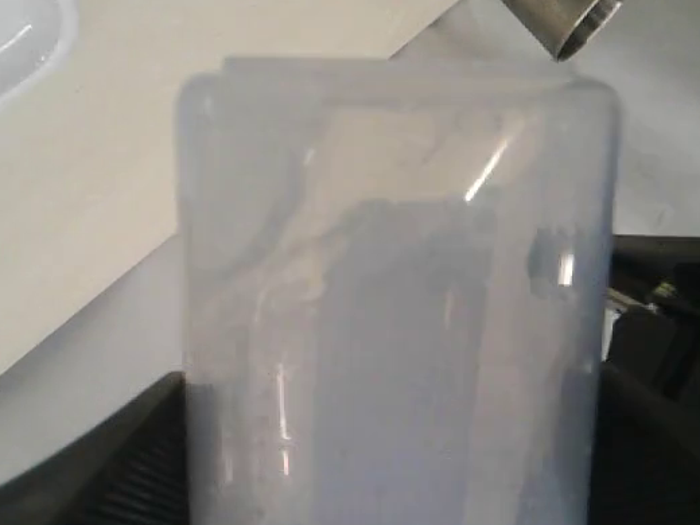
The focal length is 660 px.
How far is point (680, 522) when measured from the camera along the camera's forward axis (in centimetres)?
7.7

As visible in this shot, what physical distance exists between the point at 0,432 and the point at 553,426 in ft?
1.67

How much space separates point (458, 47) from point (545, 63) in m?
0.08

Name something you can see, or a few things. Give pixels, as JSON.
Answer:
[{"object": "container", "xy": [391, 329]}]

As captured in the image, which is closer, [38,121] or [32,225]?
[38,121]

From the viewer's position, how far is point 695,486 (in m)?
0.08

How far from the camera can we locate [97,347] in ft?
1.71

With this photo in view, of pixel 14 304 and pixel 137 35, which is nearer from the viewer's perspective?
pixel 137 35

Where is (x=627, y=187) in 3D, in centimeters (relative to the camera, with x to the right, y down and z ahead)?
(24.3, -6.5, 57.8)

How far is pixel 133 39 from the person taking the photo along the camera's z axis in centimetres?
33.1

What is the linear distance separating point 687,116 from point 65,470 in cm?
63.8

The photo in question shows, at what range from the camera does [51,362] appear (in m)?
0.52

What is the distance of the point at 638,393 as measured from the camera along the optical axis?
10.1 cm

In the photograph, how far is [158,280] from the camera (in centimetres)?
53.7

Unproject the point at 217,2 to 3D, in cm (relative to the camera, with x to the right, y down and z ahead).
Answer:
(-7.1, -13.9, 35.8)

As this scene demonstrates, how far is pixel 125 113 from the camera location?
374 millimetres

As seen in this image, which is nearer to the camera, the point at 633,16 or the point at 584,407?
the point at 584,407

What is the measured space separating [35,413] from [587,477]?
49.6 cm
